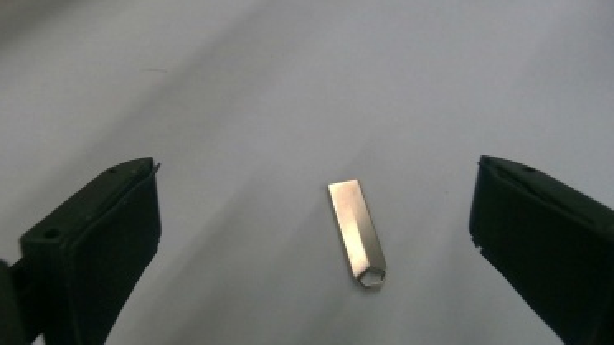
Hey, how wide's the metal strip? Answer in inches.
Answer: About 0.5 inches
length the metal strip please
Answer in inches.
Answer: About 1.5 inches
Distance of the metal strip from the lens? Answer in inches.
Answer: About 5.1 inches
